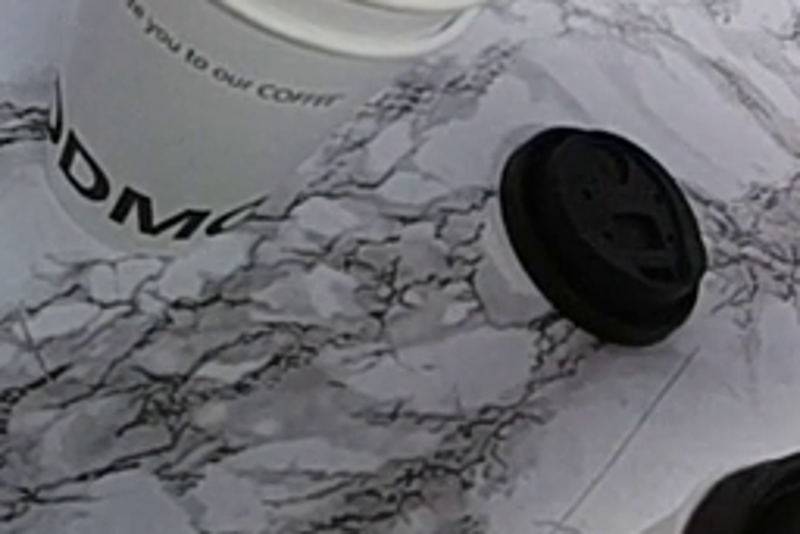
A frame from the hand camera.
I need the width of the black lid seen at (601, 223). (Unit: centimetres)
8.4 cm
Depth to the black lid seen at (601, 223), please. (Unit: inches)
14.3 in
